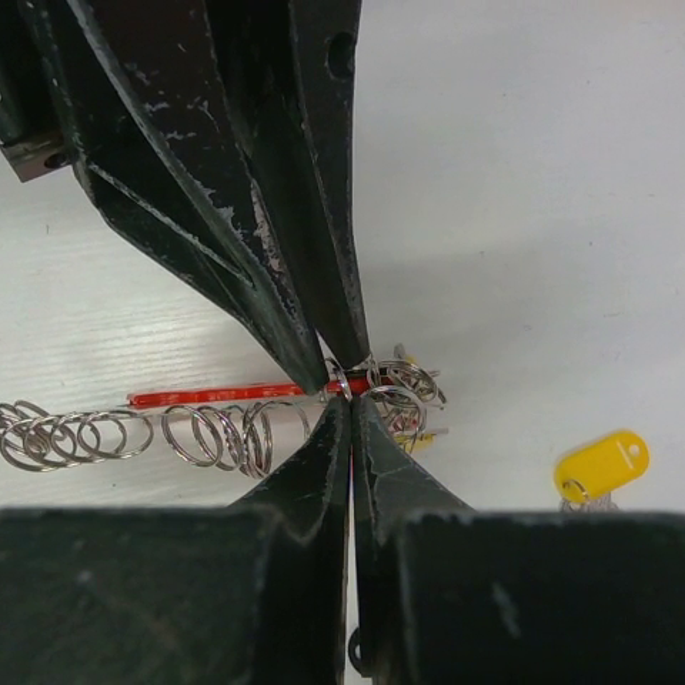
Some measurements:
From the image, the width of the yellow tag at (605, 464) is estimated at 2 cm.
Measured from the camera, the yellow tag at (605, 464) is 26 cm away.
